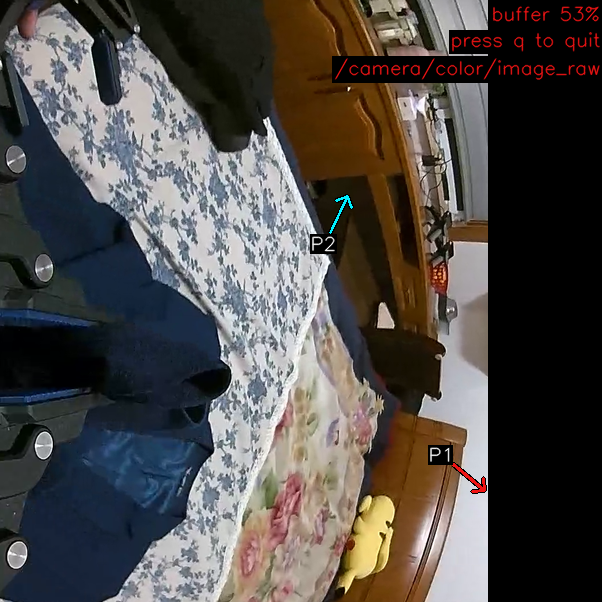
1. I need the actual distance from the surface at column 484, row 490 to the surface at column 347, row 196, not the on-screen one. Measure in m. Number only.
1.53
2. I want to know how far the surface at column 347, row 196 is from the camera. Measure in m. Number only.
1.55
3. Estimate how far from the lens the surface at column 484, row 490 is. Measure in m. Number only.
1.29
